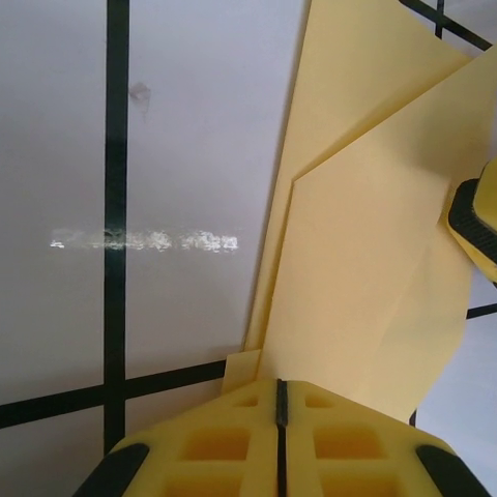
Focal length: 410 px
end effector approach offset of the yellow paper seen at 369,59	0.055 metres.
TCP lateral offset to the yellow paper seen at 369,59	Right 0.024 metres.
